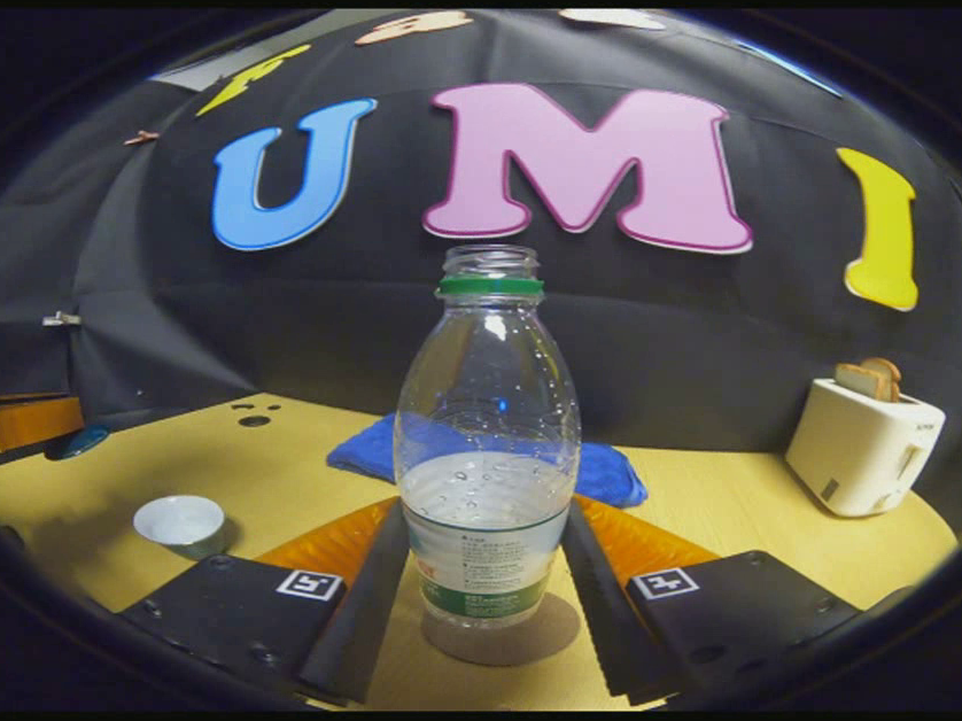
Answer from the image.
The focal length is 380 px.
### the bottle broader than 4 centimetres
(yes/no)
Yes

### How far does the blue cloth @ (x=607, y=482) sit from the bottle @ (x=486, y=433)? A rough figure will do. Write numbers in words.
Thirty centimetres

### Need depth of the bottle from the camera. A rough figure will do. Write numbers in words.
Eleven centimetres

